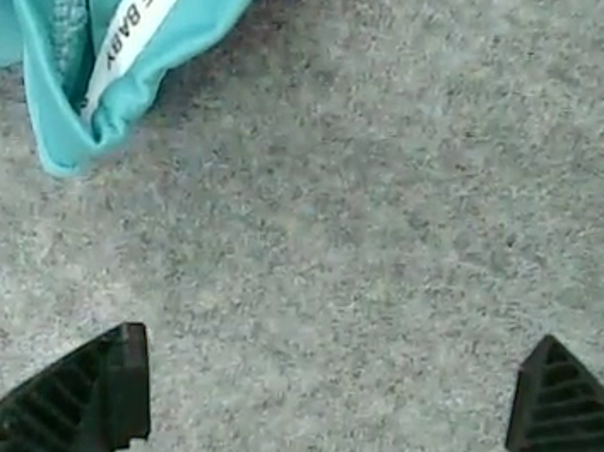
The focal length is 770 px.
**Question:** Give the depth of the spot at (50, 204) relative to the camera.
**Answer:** 20.6 centimeters.

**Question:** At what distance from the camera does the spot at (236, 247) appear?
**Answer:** 21.2 centimeters.

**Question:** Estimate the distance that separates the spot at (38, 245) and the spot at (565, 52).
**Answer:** 14.9 centimeters.

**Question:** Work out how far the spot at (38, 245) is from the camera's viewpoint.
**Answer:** 20.7 centimeters.

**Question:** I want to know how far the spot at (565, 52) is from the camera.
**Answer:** 21.1 centimeters.

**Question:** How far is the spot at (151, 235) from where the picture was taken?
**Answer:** 21.0 centimeters.

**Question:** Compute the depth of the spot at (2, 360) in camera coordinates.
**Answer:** 20.9 centimeters.

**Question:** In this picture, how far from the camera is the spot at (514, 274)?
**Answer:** 21.9 centimeters.

